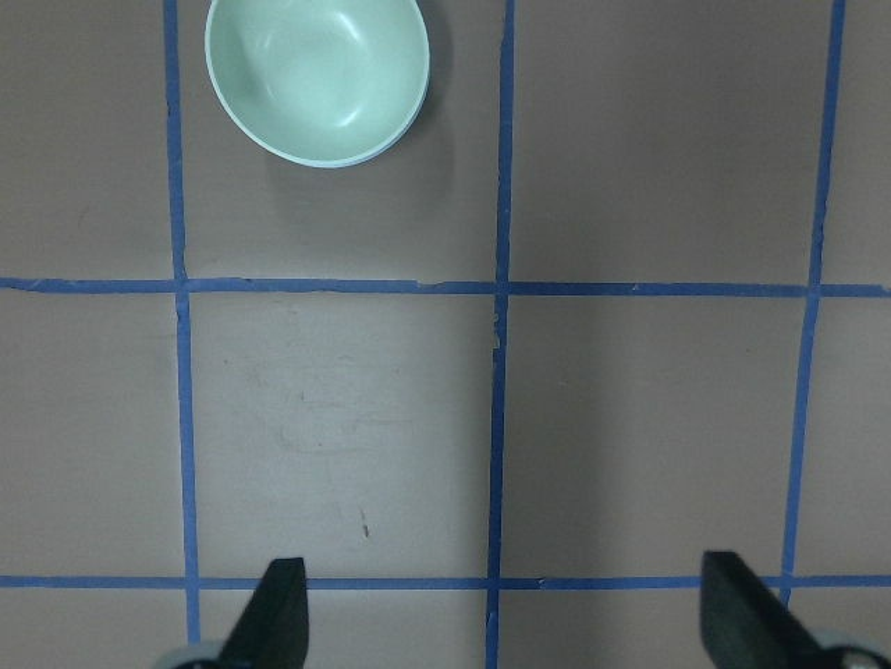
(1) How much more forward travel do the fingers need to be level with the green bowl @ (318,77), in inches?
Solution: Approx. 12.7 inches.
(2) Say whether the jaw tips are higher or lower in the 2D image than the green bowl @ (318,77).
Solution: Lower.
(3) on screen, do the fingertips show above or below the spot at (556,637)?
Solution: Above.
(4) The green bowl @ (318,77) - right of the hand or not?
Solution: no
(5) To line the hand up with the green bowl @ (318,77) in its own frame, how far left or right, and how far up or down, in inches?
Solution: Left by 4.3 inches, up by 8.1 inches.
